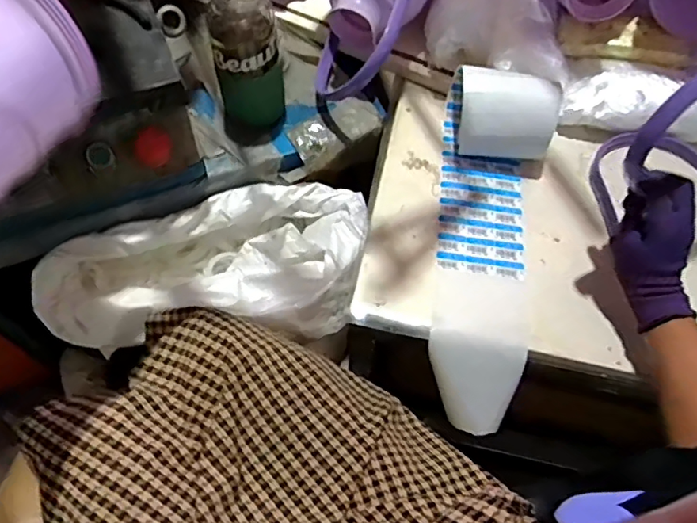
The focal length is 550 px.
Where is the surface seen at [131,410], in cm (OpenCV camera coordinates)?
(-21.3, 14.6, 54.0)

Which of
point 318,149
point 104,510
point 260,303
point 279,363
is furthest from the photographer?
point 318,149

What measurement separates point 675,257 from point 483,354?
0.223 meters

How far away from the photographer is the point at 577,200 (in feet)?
2.478

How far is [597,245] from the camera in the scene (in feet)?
2.308

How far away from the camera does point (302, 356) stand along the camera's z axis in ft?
2.049

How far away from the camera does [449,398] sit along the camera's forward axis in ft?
2.075

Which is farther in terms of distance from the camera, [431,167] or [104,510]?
[431,167]

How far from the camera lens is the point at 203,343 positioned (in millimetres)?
600

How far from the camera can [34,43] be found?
13.98 inches

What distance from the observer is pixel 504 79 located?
27.19 inches

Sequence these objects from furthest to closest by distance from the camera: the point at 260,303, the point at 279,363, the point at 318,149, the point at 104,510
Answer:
the point at 318,149 → the point at 260,303 → the point at 279,363 → the point at 104,510

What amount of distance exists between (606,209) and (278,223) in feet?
1.506

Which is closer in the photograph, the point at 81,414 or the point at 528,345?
the point at 81,414

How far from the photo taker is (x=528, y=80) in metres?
0.696

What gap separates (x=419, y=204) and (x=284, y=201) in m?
0.197

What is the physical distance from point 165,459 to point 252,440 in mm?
86

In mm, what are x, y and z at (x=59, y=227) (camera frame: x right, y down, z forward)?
(-357, -43, 681)

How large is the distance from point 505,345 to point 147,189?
1.580 ft

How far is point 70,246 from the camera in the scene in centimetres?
70.4

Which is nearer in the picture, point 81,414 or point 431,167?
point 81,414

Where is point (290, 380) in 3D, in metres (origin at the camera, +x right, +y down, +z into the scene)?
(-0.063, 0.129, 0.594)

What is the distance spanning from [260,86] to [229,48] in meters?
0.069
